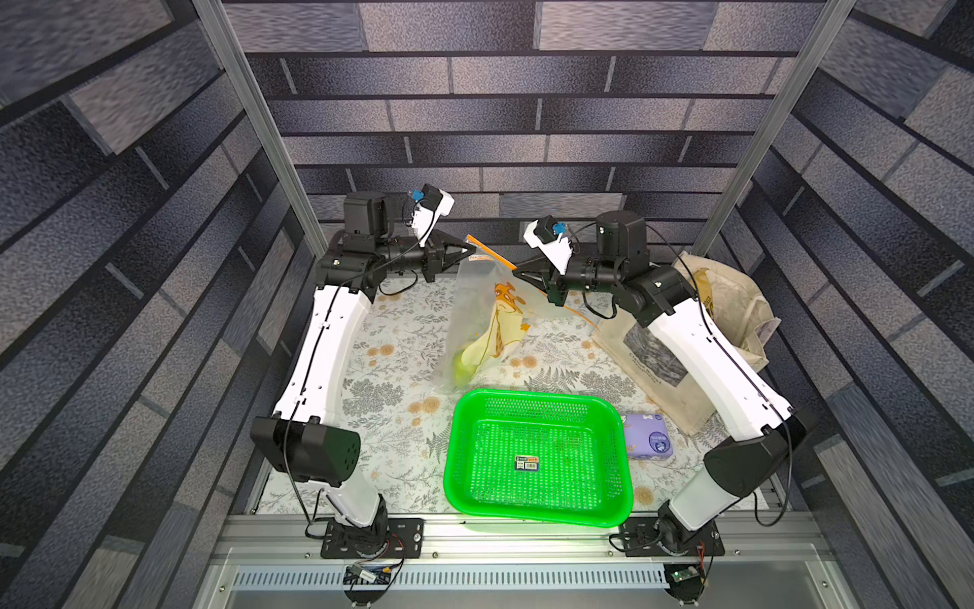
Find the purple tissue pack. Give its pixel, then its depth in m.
(648, 435), 0.828 m
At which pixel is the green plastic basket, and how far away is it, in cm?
(560, 455), 86.2 cm
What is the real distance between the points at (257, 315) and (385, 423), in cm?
39.7
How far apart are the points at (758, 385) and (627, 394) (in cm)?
53.7
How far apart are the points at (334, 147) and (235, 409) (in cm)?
65.8
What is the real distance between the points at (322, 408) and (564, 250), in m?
0.403
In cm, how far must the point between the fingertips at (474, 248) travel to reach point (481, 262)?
3.1
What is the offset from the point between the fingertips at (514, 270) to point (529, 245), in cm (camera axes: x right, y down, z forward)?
1.8, -2.8, -9.6
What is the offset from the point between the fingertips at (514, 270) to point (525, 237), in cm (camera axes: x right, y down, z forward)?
1.1, -4.1, -10.1
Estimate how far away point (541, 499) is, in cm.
80.3
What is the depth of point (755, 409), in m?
0.436
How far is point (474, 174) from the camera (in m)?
0.998
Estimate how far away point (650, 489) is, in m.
0.817
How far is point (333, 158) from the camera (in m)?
0.957
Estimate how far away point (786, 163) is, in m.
0.846
